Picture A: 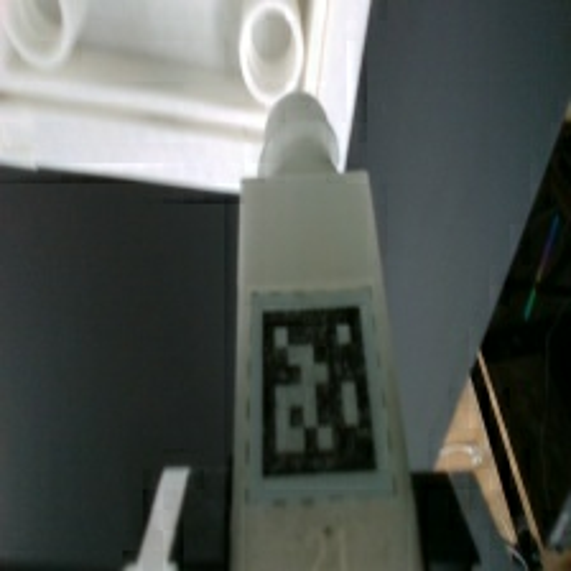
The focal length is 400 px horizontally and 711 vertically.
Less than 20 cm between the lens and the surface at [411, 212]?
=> no
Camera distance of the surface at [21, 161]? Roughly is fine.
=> about 22 cm
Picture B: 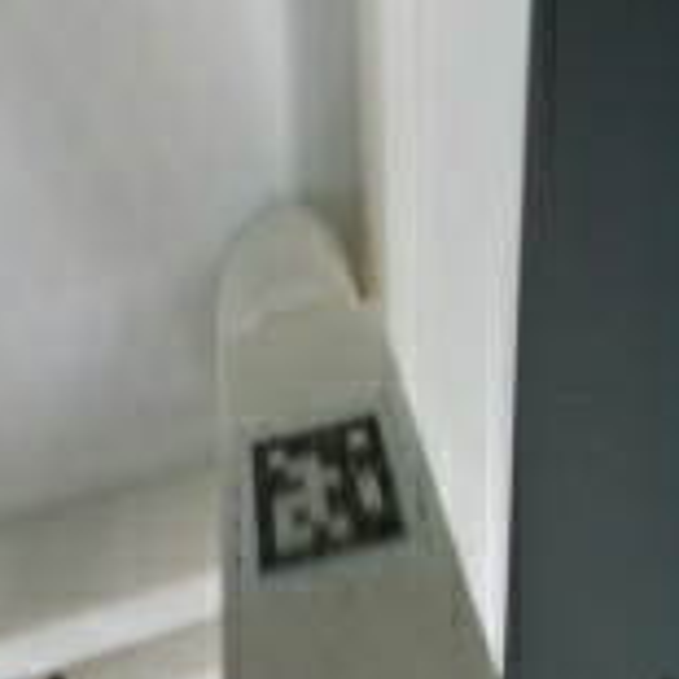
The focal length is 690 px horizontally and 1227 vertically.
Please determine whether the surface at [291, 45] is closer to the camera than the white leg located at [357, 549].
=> no
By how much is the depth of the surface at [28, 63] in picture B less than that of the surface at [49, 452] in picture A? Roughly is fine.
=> 21 cm
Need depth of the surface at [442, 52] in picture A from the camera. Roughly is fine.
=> about 24 cm
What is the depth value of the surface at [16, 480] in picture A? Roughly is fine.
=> about 36 cm
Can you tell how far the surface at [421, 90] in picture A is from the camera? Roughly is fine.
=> about 25 cm
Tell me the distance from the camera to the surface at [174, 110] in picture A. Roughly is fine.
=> about 21 cm
